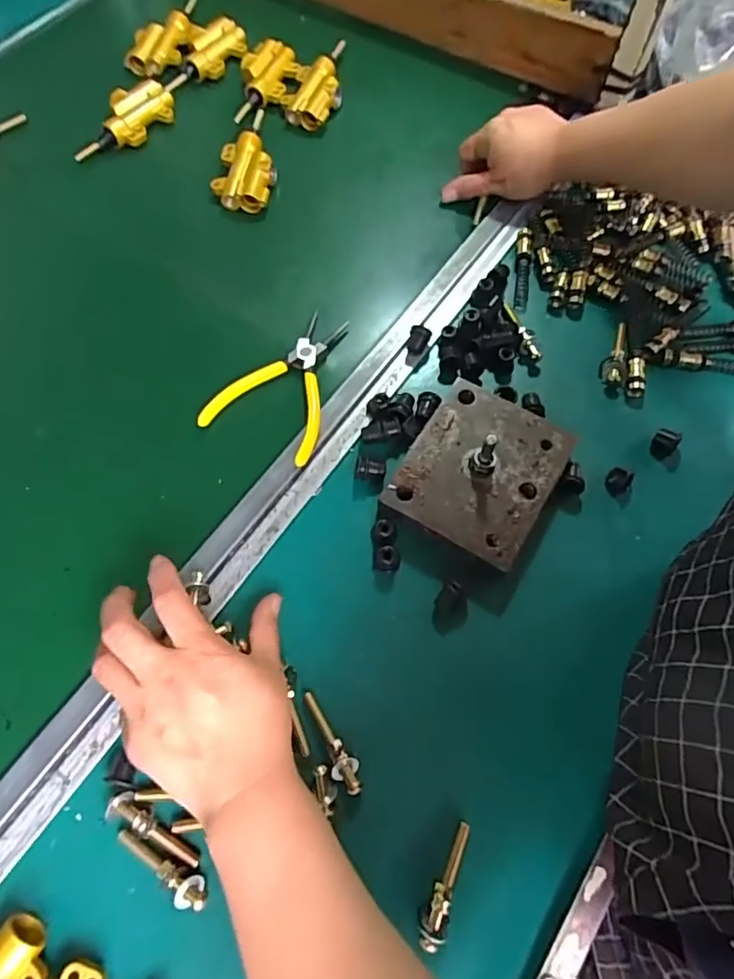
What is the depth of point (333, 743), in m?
0.330
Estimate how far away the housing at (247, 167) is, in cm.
53.3
